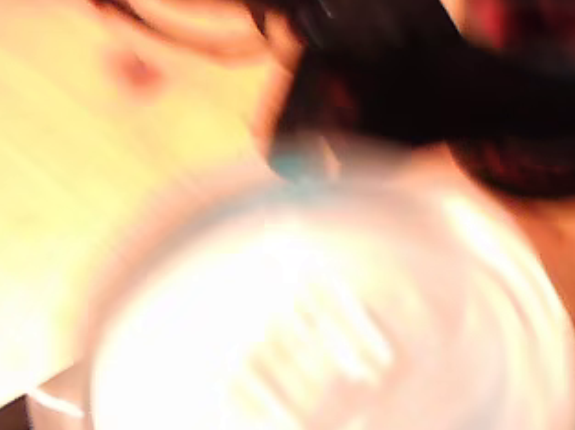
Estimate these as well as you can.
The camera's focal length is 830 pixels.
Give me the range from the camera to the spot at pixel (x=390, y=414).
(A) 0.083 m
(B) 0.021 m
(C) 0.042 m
(A)
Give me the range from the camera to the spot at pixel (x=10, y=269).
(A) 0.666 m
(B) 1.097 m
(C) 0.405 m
(C)
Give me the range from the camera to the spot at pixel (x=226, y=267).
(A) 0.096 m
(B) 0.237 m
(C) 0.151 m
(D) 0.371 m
(A)
